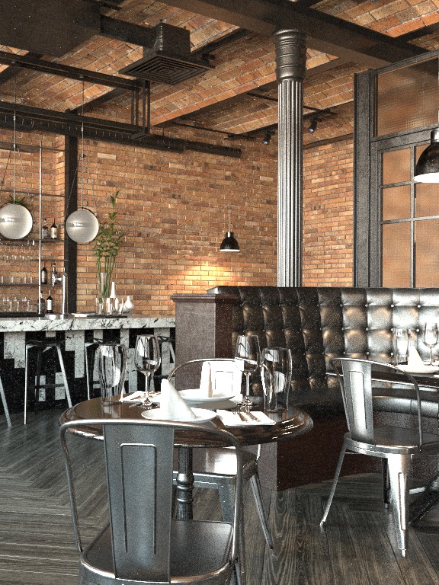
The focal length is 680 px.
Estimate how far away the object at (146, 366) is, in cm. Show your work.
Endpoints: (147, 334), (147, 407)
True size: about 25.5 cm
Size in the image = 407 - 334 = 73 px
Distance = focal length * true size / size in the image = 680 * 25.5 / 73 = 237.5 cm
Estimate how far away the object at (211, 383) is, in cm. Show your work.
Endpoints: (179, 391), (240, 384)
True size: about 22.9 cm
Size in the image = sqrt((240 - 179)^2 + (391 - 384)^2) = 61 px
Distance = focal length * true size / size in the image = 680 * 22.9 / 61 = 255.3 cm
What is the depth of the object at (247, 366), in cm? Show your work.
Endpoints: (247, 335), (247, 407)
True size: about 25.5 cm
Size in the image = 407 - 335 = 72 px
Distance = focal length * true size / size in the image = 680 * 25.5 / 72 = 240.8 cm
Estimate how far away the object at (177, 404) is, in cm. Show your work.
Endpoints: (161, 380), (215, 417)
True size: about 19.9 cm
Size in the image = sqrt((215 - 161)^2 + (417 - 380)^2) = 65 px
Distance = focal length * true size / size in the image = 680 * 19.9 / 65 = 208.2 cm
